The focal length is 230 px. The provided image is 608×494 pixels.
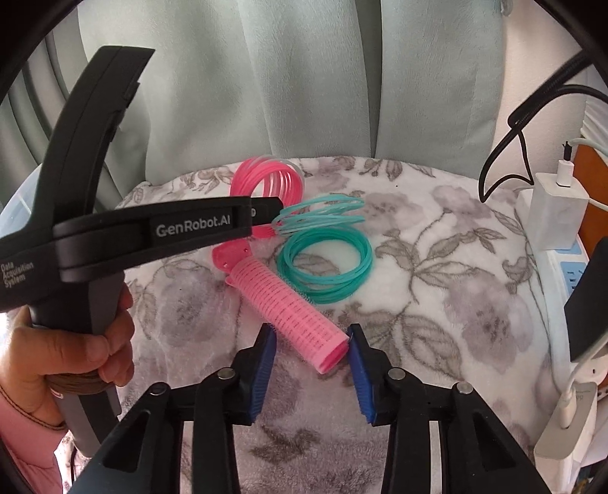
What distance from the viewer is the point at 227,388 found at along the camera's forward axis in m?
0.069

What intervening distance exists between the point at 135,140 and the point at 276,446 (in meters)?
0.430

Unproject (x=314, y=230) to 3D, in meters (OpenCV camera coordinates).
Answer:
(0.005, -0.026, 0.172)

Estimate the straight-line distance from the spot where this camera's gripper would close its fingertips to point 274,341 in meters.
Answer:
0.022

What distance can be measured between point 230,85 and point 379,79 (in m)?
0.155

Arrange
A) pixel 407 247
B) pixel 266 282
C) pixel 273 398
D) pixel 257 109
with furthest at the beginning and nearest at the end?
pixel 257 109 > pixel 407 247 > pixel 266 282 > pixel 273 398

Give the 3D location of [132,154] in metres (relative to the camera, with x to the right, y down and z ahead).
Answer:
(-0.315, -0.202, 0.296)

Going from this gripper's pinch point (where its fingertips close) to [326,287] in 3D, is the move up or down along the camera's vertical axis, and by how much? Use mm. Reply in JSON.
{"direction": "up", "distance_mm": 23}

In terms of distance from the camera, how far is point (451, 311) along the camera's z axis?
0.396ft

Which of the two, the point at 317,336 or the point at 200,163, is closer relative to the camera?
the point at 317,336

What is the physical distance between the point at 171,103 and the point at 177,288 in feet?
0.735

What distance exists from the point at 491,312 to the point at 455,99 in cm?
18.1

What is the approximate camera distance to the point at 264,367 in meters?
0.090

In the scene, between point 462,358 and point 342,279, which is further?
point 342,279

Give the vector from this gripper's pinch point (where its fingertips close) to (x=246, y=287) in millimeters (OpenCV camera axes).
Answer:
(-38, -23, 8)

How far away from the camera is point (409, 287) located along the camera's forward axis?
0.137 meters

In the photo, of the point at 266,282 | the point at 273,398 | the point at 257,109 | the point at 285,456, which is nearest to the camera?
the point at 285,456

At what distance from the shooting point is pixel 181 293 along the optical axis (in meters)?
0.171

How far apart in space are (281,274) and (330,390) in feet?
0.276

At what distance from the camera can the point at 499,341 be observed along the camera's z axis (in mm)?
100

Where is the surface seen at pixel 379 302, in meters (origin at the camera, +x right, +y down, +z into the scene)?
(0.043, 0.022, 0.136)

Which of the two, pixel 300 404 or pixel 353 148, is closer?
pixel 300 404

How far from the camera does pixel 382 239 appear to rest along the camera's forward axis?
16.6 cm

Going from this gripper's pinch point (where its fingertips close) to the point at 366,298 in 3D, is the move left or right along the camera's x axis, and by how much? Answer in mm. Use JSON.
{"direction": "right", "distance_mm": 35}

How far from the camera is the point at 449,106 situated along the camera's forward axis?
14.5 cm

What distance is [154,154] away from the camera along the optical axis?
0.916 ft

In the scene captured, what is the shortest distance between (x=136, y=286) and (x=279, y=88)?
233 mm
